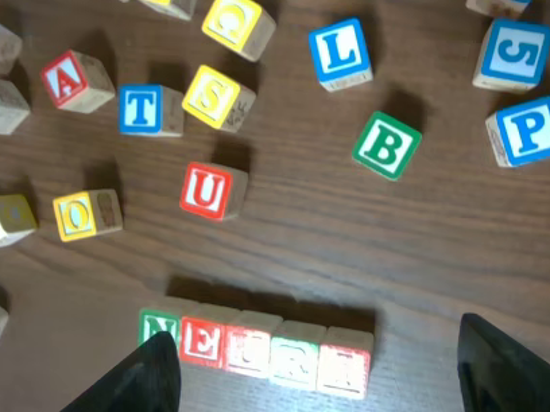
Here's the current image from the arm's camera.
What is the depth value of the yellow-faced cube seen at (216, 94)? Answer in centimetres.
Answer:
approximately 26.8 centimetres
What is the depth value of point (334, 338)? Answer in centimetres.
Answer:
approximately 27.0 centimetres
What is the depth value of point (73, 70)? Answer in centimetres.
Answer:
approximately 29.6 centimetres
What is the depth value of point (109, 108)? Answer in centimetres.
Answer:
approximately 32.5 centimetres
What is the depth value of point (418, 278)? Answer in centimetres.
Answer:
approximately 26.9 centimetres
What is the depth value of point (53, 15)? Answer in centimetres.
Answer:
approximately 33.3 centimetres
